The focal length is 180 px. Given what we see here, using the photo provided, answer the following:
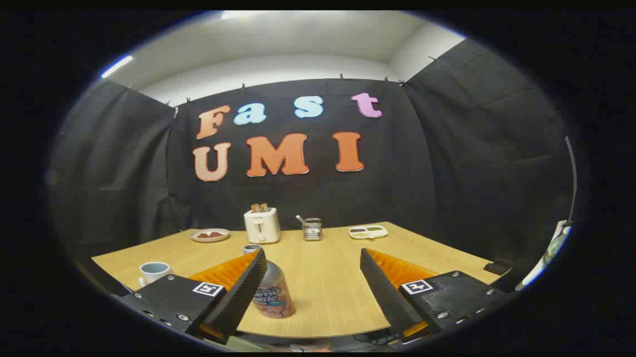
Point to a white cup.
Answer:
(155, 271)

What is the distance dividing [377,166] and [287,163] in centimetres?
48.0

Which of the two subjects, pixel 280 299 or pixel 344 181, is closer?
pixel 280 299

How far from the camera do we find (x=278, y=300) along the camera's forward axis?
20.9cm

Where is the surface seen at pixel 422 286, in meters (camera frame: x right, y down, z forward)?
(0.056, 0.063, 0.064)

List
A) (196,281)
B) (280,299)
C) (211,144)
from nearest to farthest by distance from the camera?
(196,281)
(280,299)
(211,144)

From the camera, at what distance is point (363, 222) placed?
922 mm

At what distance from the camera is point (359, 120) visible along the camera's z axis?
3.079 feet

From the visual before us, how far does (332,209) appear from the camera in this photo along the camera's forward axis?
917mm

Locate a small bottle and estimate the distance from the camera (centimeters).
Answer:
[273, 292], 20.5 centimeters

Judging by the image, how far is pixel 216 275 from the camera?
0.083 m

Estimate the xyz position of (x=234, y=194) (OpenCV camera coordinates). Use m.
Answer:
(-0.449, 0.098, 0.898)

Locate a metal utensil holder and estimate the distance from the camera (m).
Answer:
[312, 228], 0.713 m

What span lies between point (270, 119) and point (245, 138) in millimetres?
181

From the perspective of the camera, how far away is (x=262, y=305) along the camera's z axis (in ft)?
0.664

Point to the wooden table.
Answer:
[325,276]

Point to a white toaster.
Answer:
(262, 224)

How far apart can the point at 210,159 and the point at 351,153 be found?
0.789 meters

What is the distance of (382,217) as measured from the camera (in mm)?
926

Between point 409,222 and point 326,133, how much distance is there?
2.383 ft

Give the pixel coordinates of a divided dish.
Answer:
[367,232]

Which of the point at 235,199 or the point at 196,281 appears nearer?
the point at 196,281

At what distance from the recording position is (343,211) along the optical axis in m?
0.919
